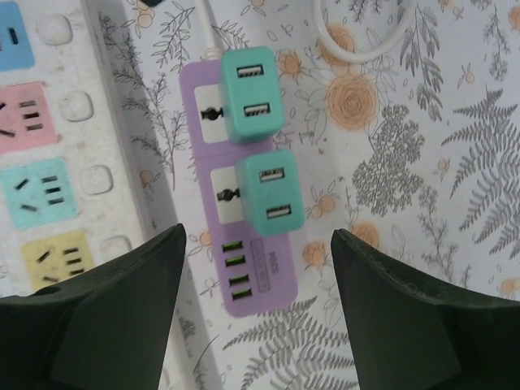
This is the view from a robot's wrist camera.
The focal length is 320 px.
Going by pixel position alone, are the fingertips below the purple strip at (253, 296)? no
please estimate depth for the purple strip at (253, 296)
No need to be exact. 0.20 meters
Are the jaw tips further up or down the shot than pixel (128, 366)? up
